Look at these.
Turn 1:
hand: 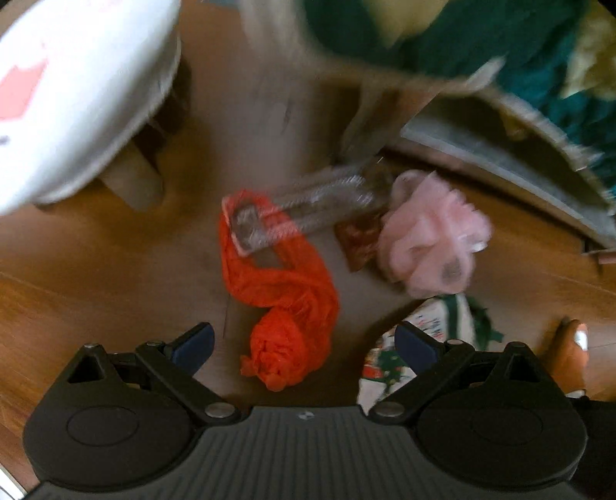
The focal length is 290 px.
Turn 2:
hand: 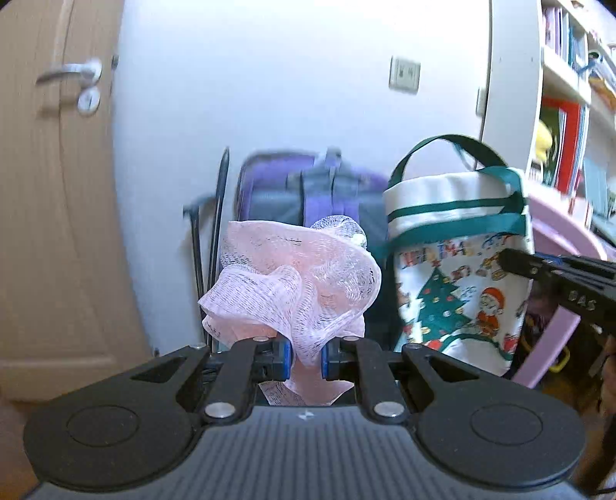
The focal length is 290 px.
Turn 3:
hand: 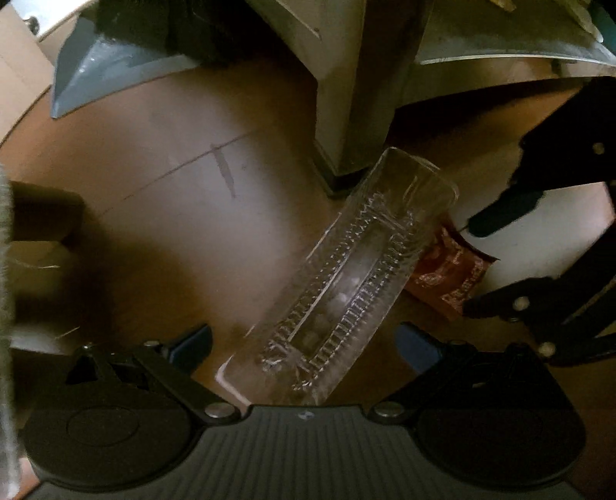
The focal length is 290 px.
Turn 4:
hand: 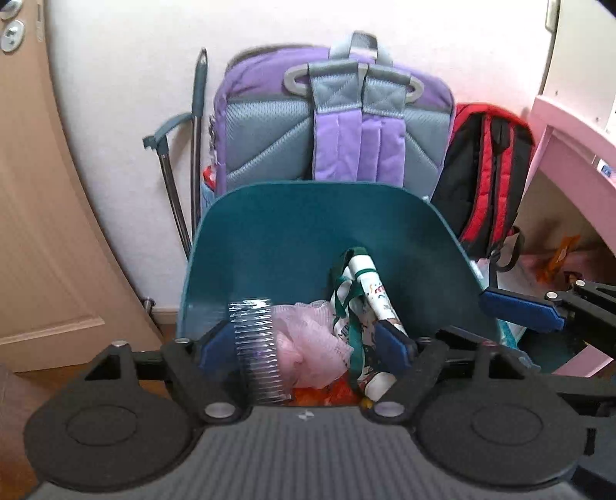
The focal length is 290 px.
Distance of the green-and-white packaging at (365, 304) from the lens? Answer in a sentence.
Its depth is about 32.3 cm.
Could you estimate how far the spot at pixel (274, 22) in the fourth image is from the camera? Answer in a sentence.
I'd say 34.6 cm.
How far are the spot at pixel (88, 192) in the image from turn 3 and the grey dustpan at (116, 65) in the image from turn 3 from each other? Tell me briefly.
roughly 18.9 cm
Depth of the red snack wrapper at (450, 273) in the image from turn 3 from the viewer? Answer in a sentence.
I'd say 15.9 cm.
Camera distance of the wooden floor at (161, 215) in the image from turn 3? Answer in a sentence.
That's 20.6 cm.
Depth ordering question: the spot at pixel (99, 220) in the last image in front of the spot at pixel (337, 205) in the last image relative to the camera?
no
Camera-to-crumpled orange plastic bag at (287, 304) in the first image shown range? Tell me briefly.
Maybe 27.1 cm.
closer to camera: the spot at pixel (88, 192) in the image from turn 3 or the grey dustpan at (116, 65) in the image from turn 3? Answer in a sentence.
Pretty sure it's the spot at pixel (88, 192) in the image from turn 3.
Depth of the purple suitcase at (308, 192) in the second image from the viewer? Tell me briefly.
Roughly 49.2 cm from the viewpoint.
